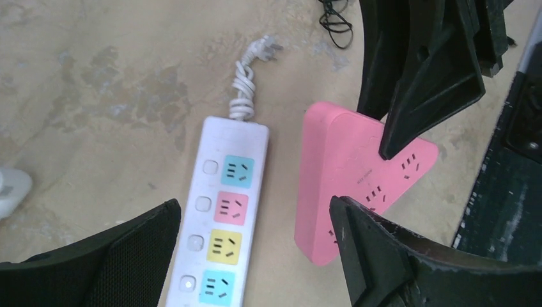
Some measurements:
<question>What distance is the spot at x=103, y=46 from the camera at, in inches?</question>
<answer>14.1 in</answer>
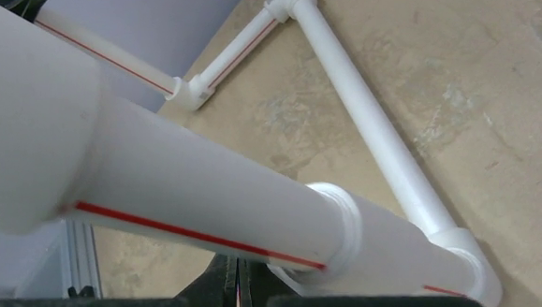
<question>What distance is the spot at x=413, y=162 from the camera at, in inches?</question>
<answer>12.2 in</answer>
